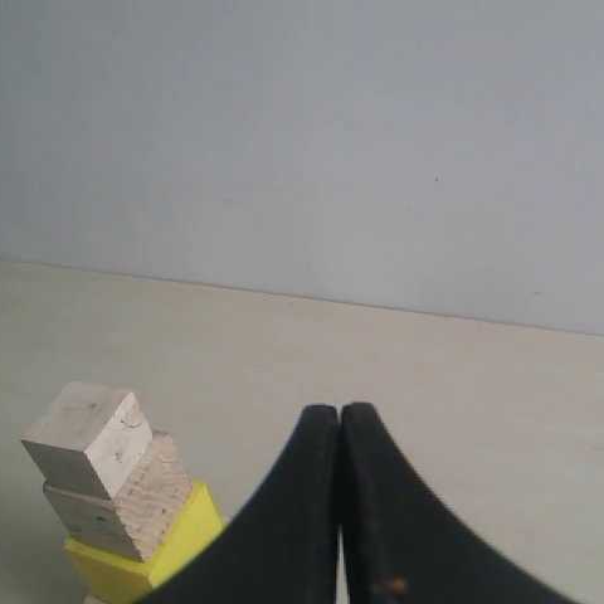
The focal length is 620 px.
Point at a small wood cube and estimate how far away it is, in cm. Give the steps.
Pixel: (91, 437)
Edge pixels: (50, 405), (132, 473)
Size in the image = √((132 − 50)² + (473 − 405)²) = 107 px
Physical size ≈ 5.3 cm
Distance = focal length × physical size / size in the image = 620 × 5.3 / 107 = 30.7 cm
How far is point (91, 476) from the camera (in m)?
0.304
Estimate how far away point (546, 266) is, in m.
0.602
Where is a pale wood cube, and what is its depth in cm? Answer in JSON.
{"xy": [127, 525], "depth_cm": 32.4}
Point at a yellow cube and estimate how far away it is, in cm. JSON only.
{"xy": [116, 579], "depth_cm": 35.0}
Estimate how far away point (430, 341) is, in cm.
65.1
